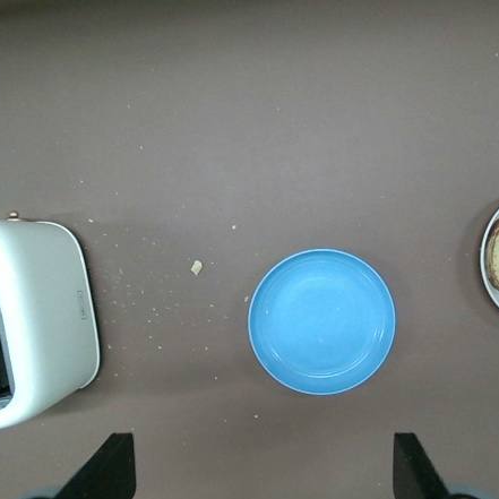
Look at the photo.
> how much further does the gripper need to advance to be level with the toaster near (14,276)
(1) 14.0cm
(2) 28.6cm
2
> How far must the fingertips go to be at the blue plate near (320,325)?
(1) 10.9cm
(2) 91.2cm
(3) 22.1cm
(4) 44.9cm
4
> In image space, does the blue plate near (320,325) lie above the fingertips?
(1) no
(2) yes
2
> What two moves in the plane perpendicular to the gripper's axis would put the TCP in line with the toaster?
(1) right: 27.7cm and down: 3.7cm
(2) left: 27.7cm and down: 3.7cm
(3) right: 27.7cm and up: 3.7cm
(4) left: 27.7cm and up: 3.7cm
4
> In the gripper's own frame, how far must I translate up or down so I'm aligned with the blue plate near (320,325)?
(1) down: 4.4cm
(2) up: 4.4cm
1
